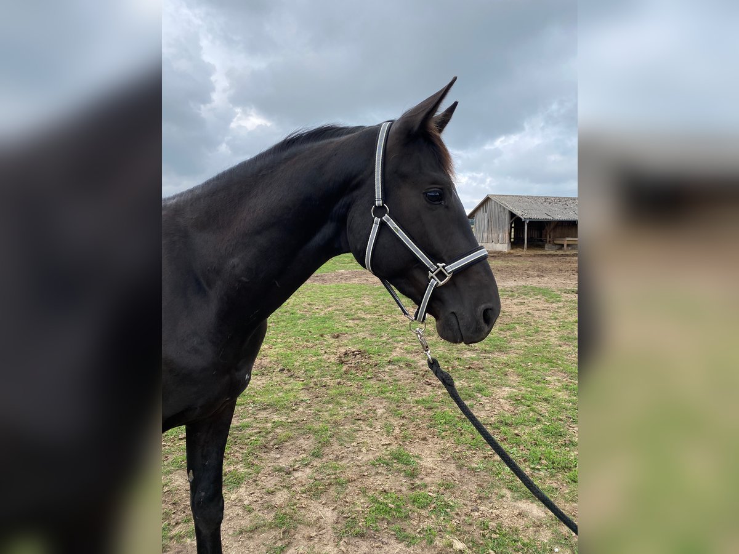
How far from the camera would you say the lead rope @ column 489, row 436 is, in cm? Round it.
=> 107
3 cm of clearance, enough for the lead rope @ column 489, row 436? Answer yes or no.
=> Yes.
